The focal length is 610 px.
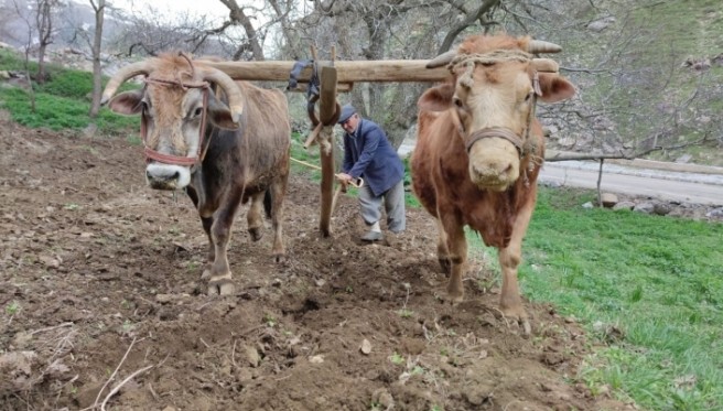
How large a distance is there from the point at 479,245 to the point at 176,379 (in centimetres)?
622

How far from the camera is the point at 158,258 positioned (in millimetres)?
6250

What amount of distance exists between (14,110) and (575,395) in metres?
20.1

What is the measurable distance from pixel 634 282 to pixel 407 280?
4.94 meters

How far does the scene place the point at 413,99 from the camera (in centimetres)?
1318

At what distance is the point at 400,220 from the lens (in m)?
8.71

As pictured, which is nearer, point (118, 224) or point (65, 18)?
point (118, 224)

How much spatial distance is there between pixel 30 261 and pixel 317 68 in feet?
10.2

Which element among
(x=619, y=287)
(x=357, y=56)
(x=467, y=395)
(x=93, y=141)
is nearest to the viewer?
(x=467, y=395)

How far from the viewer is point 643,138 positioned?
65.4ft

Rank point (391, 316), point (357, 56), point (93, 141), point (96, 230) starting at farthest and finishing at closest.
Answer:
point (93, 141) > point (357, 56) > point (96, 230) > point (391, 316)

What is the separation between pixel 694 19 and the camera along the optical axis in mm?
42906

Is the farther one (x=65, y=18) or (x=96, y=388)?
(x=65, y=18)

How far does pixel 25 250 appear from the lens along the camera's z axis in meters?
5.72

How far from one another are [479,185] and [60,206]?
6510 millimetres

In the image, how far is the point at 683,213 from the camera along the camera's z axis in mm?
16953

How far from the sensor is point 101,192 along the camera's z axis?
10094 mm

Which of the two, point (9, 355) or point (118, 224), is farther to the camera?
point (118, 224)

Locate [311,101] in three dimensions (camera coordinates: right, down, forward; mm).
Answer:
(-436, -902, 5285)

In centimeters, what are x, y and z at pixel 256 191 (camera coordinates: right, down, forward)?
(-115, -16, 663)

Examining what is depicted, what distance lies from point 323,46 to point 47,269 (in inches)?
330

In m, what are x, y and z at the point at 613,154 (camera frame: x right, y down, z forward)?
(8.07, -1.63, 19.47)

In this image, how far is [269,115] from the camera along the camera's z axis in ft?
21.6
